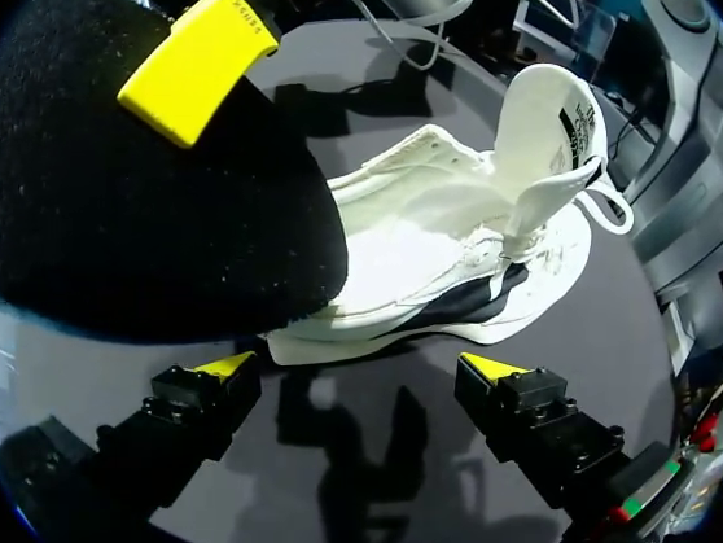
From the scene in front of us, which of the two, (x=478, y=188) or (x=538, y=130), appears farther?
(x=478, y=188)

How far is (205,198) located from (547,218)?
122 millimetres

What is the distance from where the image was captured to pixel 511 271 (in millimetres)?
143

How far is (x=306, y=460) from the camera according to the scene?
153 mm

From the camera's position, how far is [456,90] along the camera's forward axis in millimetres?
361

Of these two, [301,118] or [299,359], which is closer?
[299,359]

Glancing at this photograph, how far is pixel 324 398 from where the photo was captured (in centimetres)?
17.4

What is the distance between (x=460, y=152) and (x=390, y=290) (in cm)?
7.8

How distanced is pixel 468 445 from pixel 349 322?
0.138 meters

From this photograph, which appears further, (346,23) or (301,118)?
(346,23)

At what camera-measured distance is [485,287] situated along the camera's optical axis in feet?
0.435

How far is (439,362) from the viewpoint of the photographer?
0.607 ft

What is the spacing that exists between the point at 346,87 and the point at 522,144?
13.37 inches

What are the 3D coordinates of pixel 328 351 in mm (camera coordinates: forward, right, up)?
(179, -22, -54)

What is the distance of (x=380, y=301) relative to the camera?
4.48 inches

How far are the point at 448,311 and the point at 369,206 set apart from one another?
0.241 feet

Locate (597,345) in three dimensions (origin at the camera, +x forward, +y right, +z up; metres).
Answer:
(0.183, 0.226, -0.075)

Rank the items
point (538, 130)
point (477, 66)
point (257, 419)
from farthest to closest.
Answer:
point (477, 66)
point (257, 419)
point (538, 130)

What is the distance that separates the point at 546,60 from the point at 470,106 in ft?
12.725

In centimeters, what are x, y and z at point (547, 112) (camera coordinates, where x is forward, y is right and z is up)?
(7.9, 7.7, 6.5)

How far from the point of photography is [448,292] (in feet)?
0.385

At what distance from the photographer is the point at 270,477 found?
14.5 cm

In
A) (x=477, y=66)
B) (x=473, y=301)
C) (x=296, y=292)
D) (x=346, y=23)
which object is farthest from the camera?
(x=346, y=23)
